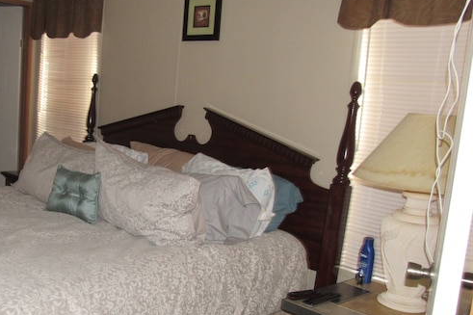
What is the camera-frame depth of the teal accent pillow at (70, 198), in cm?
253.7
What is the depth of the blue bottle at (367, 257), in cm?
226.2
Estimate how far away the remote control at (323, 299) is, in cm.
201.6
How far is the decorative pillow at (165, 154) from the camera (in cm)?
296.6
